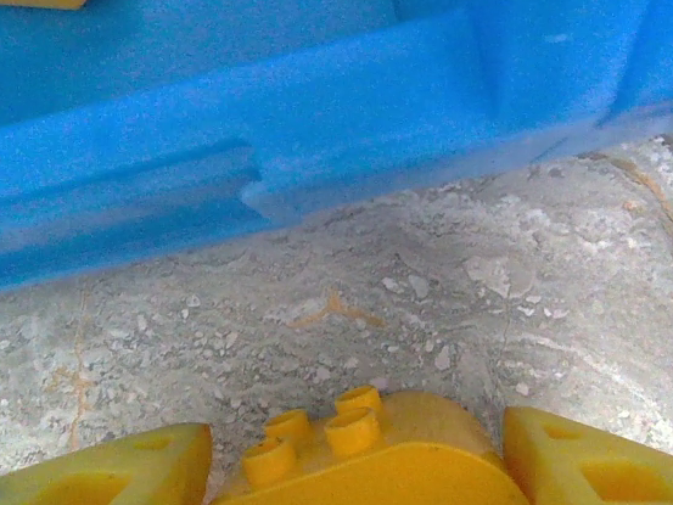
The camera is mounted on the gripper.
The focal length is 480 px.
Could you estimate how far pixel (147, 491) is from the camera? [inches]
2.6 inches.
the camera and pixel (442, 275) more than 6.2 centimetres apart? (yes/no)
Yes.
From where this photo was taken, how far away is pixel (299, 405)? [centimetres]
10.9 centimetres.
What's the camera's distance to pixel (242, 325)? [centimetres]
11.1 centimetres.
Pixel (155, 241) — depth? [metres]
0.084 metres.
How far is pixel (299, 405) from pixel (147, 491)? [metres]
0.046 metres.
